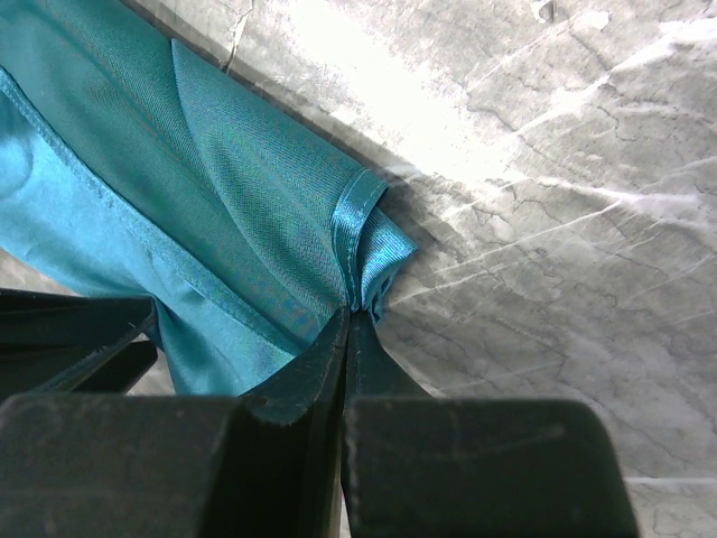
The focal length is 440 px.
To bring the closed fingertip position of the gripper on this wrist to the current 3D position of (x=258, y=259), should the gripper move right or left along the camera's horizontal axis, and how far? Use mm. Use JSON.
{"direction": "left", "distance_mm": 32}

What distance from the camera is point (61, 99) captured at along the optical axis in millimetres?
165

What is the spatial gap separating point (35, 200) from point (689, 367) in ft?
0.882

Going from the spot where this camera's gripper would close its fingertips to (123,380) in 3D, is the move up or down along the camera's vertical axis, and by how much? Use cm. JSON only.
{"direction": "down", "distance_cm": 3.5}

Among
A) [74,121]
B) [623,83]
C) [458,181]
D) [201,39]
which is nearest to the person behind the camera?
[623,83]

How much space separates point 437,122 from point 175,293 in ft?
0.428

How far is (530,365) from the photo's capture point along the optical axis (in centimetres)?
12.8

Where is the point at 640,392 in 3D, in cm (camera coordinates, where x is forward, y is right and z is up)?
(11.5, 7.2, -3.3)

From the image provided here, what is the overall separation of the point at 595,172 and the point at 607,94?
16 millimetres

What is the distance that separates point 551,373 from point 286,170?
0.314 feet

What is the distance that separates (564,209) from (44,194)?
0.226 meters

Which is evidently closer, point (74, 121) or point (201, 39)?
point (201, 39)

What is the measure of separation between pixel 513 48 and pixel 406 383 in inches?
2.99

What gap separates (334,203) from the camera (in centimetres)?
12.0

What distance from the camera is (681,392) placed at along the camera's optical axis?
0.361 feet

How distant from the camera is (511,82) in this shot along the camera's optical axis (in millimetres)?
100

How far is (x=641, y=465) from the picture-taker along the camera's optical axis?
12.4 centimetres

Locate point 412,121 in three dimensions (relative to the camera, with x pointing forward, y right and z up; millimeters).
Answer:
(115, 12, 38)

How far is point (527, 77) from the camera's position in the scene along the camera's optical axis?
0.098m

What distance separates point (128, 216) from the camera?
172 mm

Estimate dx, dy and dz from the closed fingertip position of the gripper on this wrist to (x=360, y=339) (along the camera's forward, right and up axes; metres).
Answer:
(-0.037, 0.004, 0.000)

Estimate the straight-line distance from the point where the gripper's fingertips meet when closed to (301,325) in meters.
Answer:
0.019

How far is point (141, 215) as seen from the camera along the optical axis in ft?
0.550

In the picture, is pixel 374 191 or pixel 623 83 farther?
pixel 374 191

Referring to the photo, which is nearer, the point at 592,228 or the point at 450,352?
the point at 592,228

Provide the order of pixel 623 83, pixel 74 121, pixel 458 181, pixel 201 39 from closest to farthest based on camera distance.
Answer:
pixel 623 83
pixel 458 181
pixel 201 39
pixel 74 121

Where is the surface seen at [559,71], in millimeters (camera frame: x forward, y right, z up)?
(94, 42, 42)
